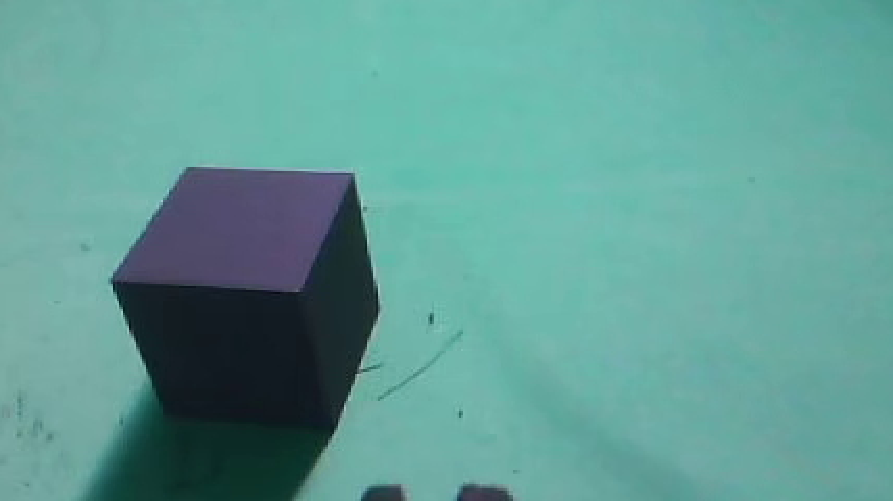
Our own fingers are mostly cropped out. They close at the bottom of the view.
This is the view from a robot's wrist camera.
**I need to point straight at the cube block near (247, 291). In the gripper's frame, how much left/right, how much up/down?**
1.8in left, 1.9in down

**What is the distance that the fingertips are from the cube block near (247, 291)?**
Approx. 6.5in

